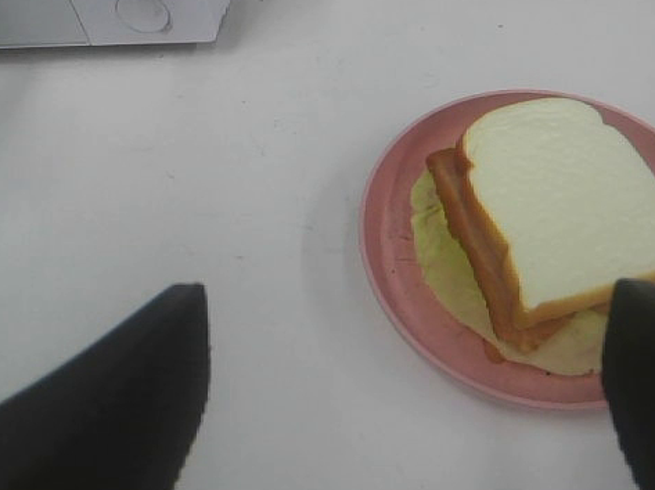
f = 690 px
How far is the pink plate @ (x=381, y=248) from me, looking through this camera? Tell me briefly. 40.1 cm or so.
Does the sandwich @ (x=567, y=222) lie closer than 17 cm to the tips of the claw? No.
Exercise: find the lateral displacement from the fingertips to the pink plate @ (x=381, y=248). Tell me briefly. 1.0 cm left, more or less.
